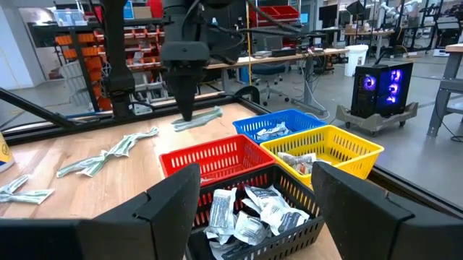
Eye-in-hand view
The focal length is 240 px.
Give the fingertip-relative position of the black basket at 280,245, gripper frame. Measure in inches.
right: 1.5 inches / down: 5.4 inches / forward: 3.4 inches
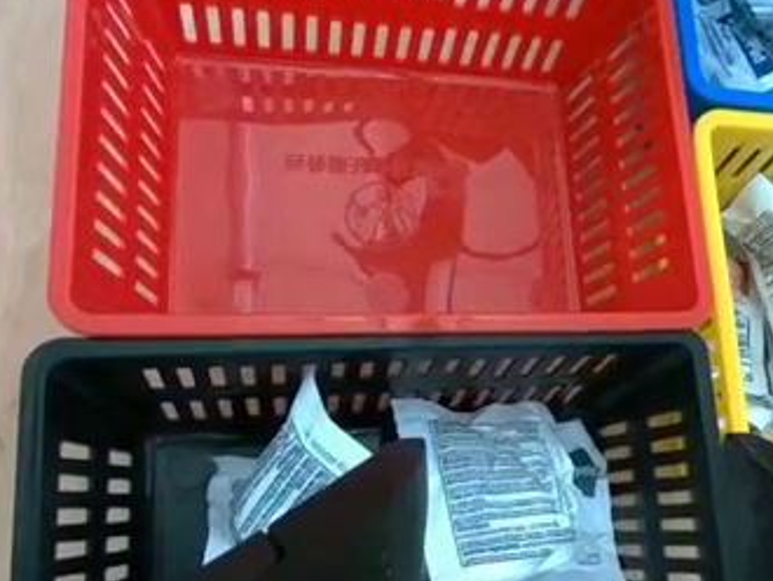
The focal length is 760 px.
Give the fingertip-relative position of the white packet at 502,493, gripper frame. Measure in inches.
left: 0.4 inches / down: 1.9 inches / forward: 2.8 inches
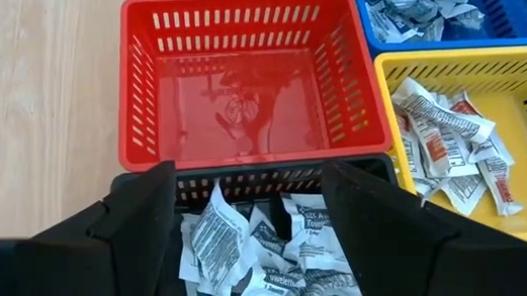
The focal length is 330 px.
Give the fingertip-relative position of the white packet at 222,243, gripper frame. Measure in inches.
left: 0.3 inches / down: 2.7 inches / forward: 1.6 inches
